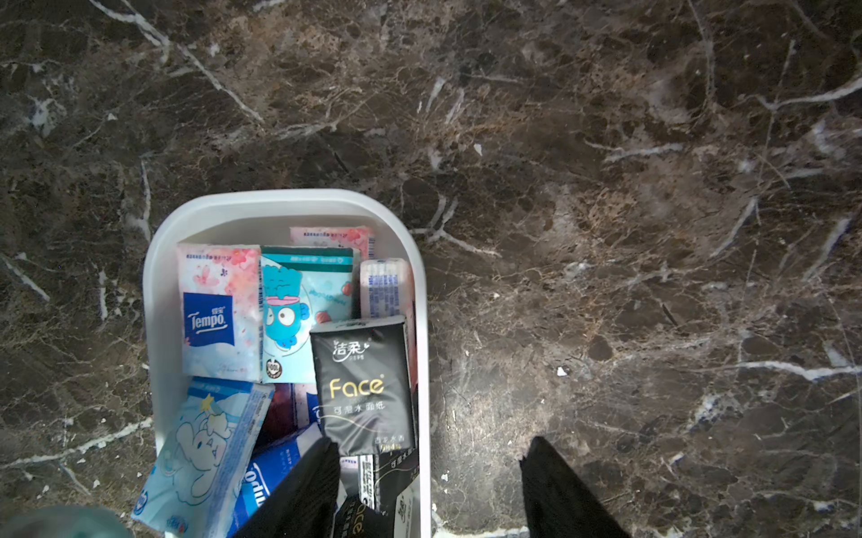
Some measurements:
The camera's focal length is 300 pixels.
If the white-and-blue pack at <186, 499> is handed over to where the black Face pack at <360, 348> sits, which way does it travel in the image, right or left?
Right
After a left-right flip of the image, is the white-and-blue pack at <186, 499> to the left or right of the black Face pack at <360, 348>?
Right
